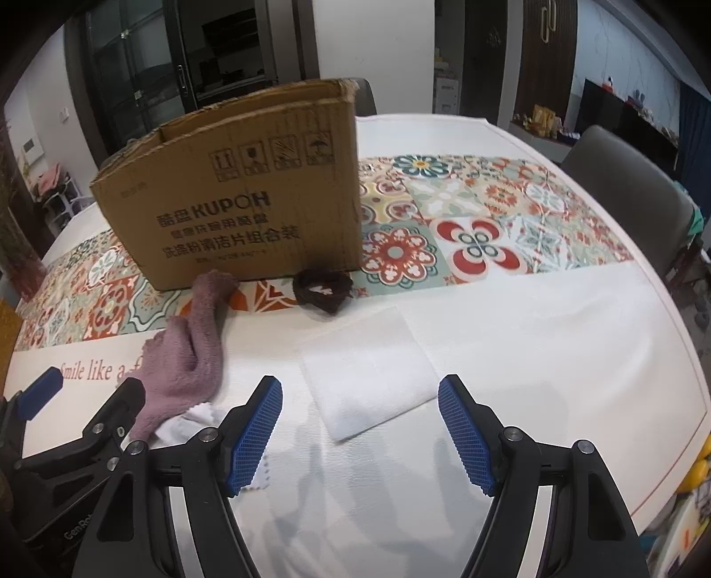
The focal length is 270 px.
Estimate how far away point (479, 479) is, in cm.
6.8
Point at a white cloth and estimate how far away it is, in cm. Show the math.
Pixel: (369, 378)
Opposite edges: (314, 397), (420, 347)
Size in pixels = √((420 - 314)² + (397 - 347)²) = 117 px
Actual size ≈ 8.6 cm
Distance = focal length · actual size / size in pixels = 270 · 8.6 / 117 = 19.8 cm
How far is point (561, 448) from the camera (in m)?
0.065
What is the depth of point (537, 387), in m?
0.172
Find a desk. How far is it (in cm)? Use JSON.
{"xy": [556, 355], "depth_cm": 18.6}
